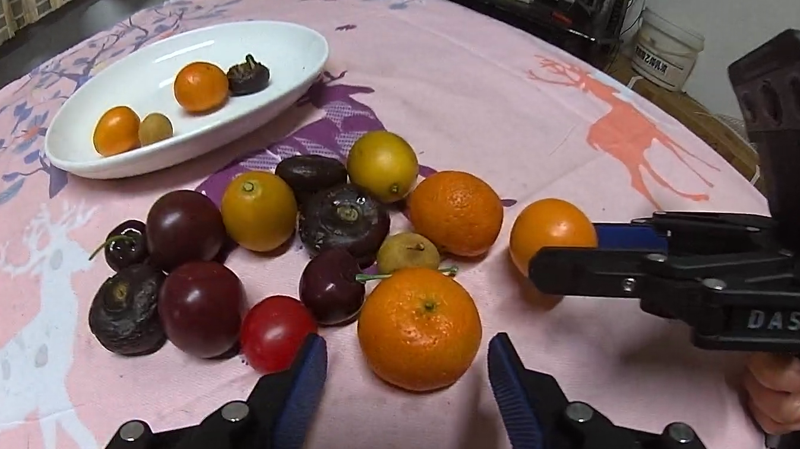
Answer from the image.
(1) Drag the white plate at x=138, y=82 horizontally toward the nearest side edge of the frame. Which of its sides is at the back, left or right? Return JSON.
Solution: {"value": "right"}
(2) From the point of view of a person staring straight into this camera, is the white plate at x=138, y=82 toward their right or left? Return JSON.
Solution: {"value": "right"}
